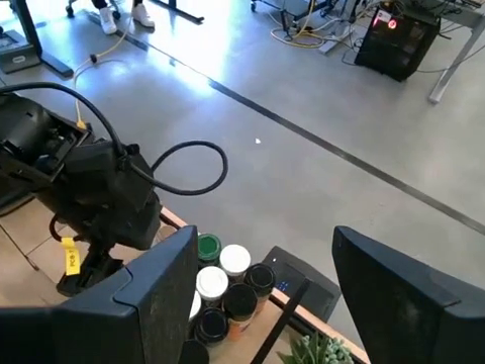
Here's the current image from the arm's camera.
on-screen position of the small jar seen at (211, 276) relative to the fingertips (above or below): Below.
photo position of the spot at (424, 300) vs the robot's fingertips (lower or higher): Lower.
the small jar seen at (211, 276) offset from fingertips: Left 4.5 centimetres, down 22.2 centimetres and forward 28.0 centimetres.
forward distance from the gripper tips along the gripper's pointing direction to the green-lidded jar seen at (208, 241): 33.3 centimetres.
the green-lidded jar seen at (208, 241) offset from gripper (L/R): Left 5.3 centimetres.
